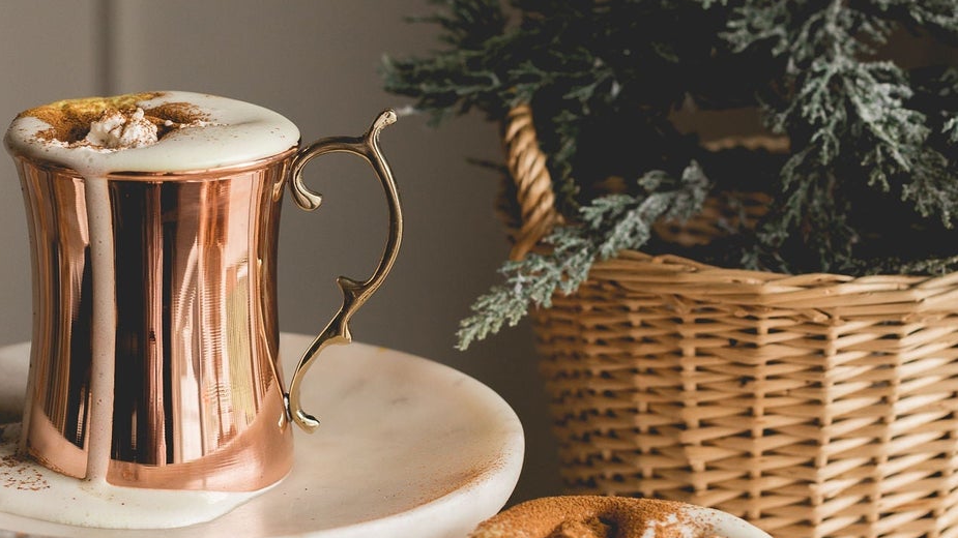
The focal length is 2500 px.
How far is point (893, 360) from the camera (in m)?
0.797
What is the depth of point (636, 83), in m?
0.859
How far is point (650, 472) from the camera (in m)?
0.838
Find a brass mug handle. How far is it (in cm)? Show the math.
Position in the image: (346, 285)
Endpoints: (312, 430), (387, 108)
Apparent size = sqrt((387 - 312)**2 + (430 - 108)**2) = 331 px
True size ~ 10.5 cm
Depth = focal length * true size / apparent size = 2500 * 10.5 / 331 = 79.3 cm
